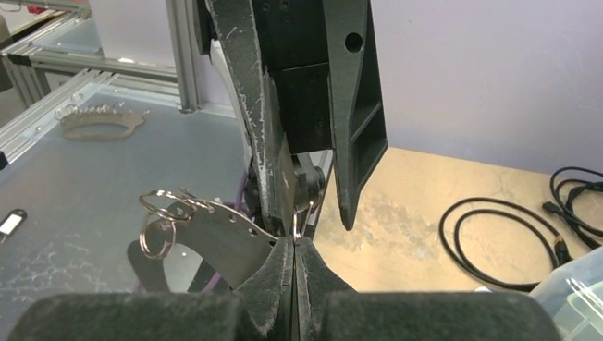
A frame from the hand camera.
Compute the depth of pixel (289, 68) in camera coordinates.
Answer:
20.7 centimeters
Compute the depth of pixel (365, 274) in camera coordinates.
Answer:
53.1 centimeters
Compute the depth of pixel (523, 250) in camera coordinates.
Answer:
56.8 centimeters
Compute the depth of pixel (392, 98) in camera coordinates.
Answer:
70.5 centimeters
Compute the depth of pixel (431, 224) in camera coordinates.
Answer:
60.2 centimeters
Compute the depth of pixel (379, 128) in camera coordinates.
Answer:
21.7 centimeters
